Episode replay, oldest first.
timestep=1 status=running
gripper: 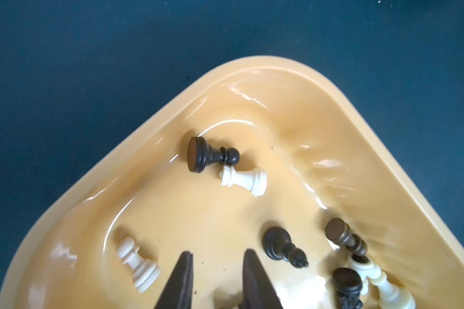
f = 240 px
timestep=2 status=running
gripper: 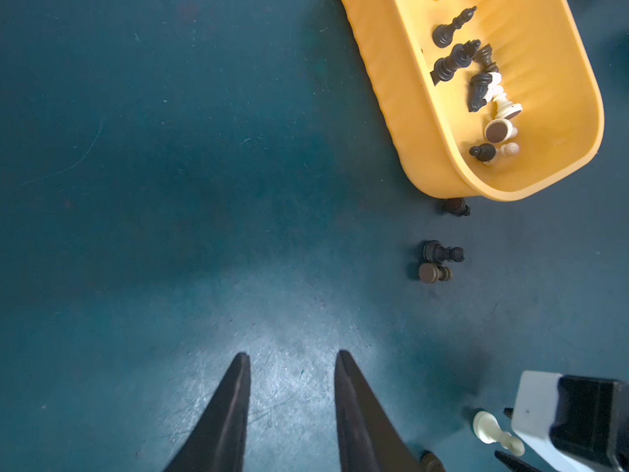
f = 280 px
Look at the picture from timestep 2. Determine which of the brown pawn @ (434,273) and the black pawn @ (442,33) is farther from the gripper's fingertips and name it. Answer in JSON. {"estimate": "black pawn"}
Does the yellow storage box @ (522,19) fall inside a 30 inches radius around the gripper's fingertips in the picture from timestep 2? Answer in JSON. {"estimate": true}
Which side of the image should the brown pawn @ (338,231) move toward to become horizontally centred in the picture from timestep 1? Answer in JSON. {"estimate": "left"}
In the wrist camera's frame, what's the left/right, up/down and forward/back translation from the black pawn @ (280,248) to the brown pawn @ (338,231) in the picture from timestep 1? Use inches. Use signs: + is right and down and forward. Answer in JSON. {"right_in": 1.6, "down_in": -0.2, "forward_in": 0.4}
